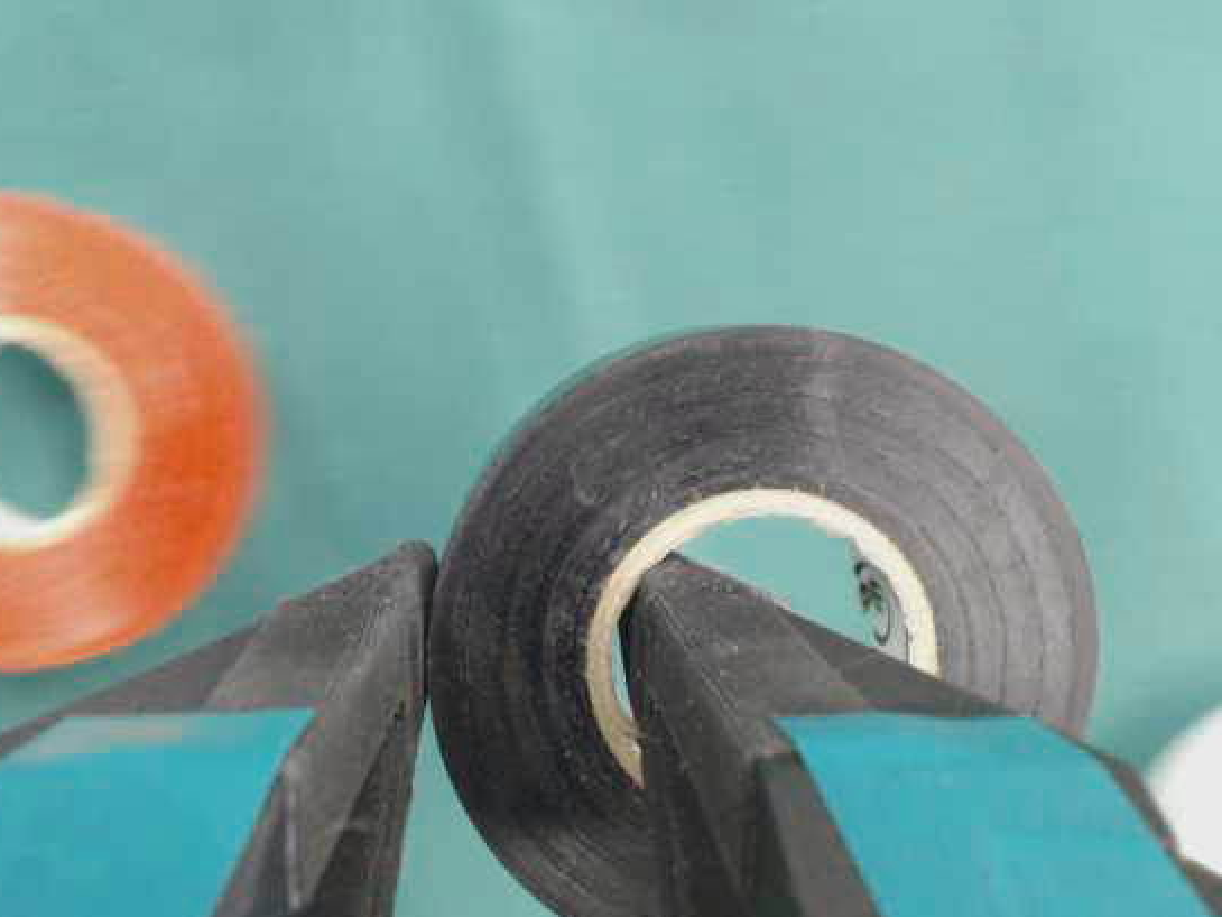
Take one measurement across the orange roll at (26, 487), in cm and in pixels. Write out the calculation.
Actual size: about 7.4 cm
Edge pixels: (26, 196), (26, 669)
Apparent size = 669 - 196 = 473 px
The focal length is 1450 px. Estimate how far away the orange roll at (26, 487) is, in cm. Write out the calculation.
Depth = focal length * actual size / apparent size = 1450 * 7.4 / 473 = 22.7 cm
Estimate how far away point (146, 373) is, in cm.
22.4
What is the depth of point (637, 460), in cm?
14.7
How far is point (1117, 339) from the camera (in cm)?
24.4
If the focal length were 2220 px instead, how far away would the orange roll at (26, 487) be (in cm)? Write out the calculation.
Depth = focal length * actual size / apparent size = 2220 * 7.4 / 473 = 34.7 cm
